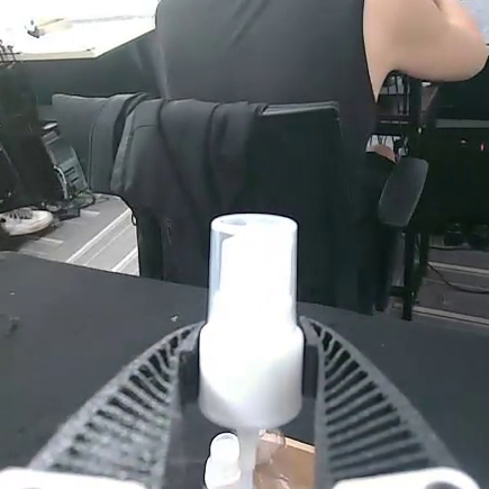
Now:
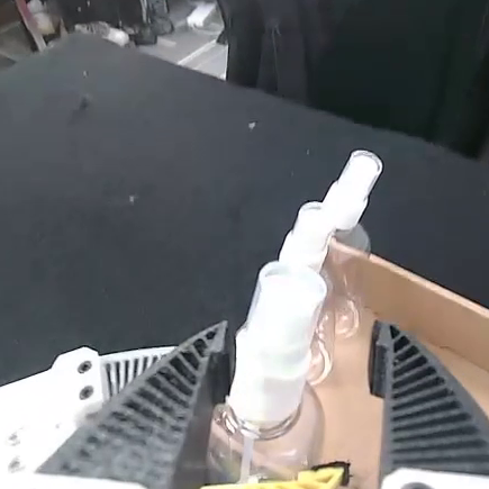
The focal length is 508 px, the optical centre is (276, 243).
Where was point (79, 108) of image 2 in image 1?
[9, 332]
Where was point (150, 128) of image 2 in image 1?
[77, 338]
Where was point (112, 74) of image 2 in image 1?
[38, 290]
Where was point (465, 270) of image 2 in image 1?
hidden
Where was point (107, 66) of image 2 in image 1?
[32, 283]
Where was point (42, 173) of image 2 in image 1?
out of view
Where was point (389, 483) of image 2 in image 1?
on the gripper
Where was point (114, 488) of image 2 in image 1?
on the gripper
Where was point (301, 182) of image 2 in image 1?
hidden
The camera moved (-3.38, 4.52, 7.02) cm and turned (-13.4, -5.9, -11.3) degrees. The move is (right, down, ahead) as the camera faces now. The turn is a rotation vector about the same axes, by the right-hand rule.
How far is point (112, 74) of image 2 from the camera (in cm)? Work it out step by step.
Same point in image 1: (38, 290)
Lens distortion: small
With the camera's turn undone = (38, 290) rotated by (13.4, 5.9, 11.3) degrees = (103, 130)
Parallax in y = 130 - 74 = 56 px
Pixels from centre = 130 - 243 = -113 px
Depth = (focal length × move down - pixels from centre × move ahead) / parallax = (508 × 4.52 - (-113) × 7.02) / 56 = (2296.16 - (-793.26)) / 56 = 3089.42 / 56 = 55.2 cm
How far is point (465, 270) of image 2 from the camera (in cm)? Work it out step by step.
Same point in image 1: hidden, so can't triangulate
Estimated depth ≈ 37.2 cm
